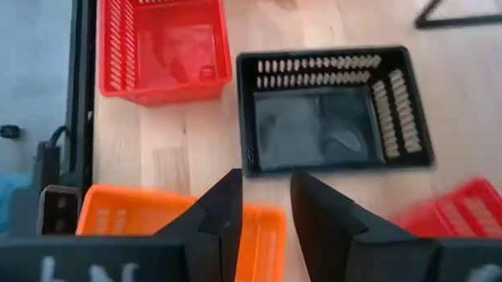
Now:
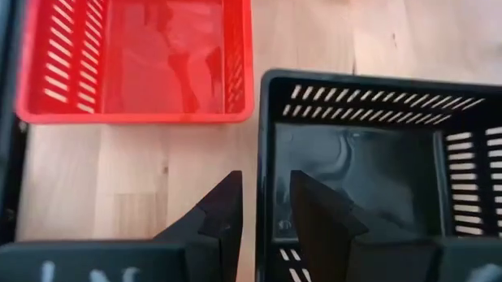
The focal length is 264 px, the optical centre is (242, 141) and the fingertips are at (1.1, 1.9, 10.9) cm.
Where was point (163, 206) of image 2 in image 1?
[185, 155]
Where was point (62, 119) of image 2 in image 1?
[119, 93]
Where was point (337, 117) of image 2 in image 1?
[294, 83]
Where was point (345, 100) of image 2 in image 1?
[294, 68]
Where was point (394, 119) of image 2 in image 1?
[332, 79]
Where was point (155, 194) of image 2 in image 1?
[179, 148]
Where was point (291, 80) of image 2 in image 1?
[255, 58]
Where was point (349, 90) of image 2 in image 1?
[293, 60]
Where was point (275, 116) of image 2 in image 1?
[252, 87]
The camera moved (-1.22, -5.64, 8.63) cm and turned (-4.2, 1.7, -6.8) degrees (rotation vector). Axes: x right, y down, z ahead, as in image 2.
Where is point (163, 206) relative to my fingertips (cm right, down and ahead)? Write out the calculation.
Match in image 1: (185, 155)
Lens distortion: small
Without the rotation = (185, 155) rotated by (4.2, -1.7, 6.8) degrees = (177, 128)
Disparity in y = 128 - 206 = -78 px
Pixels from centre = 128 - 141 = -13 px
Depth = (focal length × move down - pixels from centre × move ahead) / disparity = (264 × (-5.64) - (-13) × 8.63) / (-78) = (-1488.96 - (-112.19)) / (-78) = -1376.77 / (-78) = 17.7 cm
Right of the camera = (x - centre x) × depth / focal length = (163 - 242) × 17.7 / 264 = -5.3 cm
Down from the camera = (y - centre y) × depth / focal length = (206 - 141) × 17.7 / 264 = 4.4 cm
Offset = (right, down, depth) - fingertips = (-5.3, 4.4, 17.7) - (1.1, 1.9, 10.9) = (-6.4, 2.5, 6.8) cm
Between the fingers? no
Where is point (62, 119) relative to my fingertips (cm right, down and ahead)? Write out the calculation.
Match in image 1: (119, 93)
Lens distortion: small
Without the rotation = (119, 93) rotated by (4.2, -1.7, 6.8) degrees = (115, 57)
Disparity in y = 57 - 119 = -62 px
Pixels from centre = 57 - 141 = -84 px
Depth = (focal length × move down - pixels from centre × move ahead) / disparity = (264 × (-5.64) - (-84) × 8.63) / (-62) = (-1488.96 - (-724.92)) / (-62) = -764.04 / (-62) = 12.3 cm
Right of the camera = (x - centre x) × depth / focal length = (62 - 242) × 12.3 / 264 = -8.4 cm
Down from the camera = (y - centre y) × depth / focal length = (119 - 141) × 12.3 / 264 = -1.0 cm
Offset = (right, down, depth) - fingertips = (-8.4, -1.0, 12.3) - (1.1, 1.9, 10.9) = (-9.5, -2.9, 1.4) cm
Between the fingers? no
